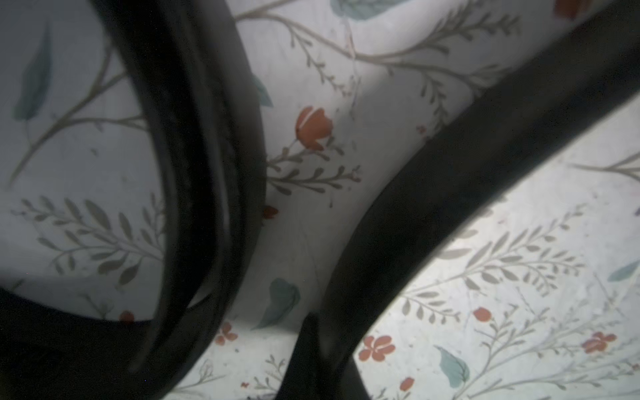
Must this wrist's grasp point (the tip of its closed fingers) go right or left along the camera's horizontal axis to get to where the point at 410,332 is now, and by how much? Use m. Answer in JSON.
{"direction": "right", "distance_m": 0.040}

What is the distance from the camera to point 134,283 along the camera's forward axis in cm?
8.6

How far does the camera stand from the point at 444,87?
0.217 feet

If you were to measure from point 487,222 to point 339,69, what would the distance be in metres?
0.07

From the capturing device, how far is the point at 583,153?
0.07 m

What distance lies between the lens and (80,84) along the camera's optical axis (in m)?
0.06

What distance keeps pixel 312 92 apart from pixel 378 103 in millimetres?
20

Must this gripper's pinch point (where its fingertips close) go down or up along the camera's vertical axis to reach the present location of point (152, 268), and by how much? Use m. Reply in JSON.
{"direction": "up", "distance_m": 0.026}

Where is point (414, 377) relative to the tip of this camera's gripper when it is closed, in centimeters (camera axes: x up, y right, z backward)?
(-3.1, 4.6, -1.4)

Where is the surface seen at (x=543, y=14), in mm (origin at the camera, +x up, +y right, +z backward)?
(47, 61, -61)

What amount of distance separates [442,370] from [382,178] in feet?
0.32

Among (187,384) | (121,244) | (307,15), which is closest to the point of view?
(307,15)

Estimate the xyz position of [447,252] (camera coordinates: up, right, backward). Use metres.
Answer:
(-0.019, 0.049, -0.086)

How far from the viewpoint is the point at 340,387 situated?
0.06 metres

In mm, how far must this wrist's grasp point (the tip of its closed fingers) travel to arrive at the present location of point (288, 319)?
14

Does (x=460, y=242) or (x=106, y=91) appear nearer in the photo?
(x=106, y=91)

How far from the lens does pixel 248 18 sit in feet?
0.19

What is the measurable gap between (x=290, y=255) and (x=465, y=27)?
0.278 ft

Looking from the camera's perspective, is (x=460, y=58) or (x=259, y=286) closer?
(x=460, y=58)

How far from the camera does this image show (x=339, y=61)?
6.3 cm

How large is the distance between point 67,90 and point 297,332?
10.9 cm

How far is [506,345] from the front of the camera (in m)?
0.10

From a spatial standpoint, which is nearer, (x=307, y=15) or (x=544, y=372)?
(x=307, y=15)

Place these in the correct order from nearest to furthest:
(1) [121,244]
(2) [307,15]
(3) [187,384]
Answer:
(2) [307,15] → (1) [121,244] → (3) [187,384]

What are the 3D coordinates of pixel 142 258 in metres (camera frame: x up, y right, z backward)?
(-0.020, -0.065, -0.082)

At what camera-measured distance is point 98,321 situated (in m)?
0.09

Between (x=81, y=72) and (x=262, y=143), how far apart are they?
0.05 meters
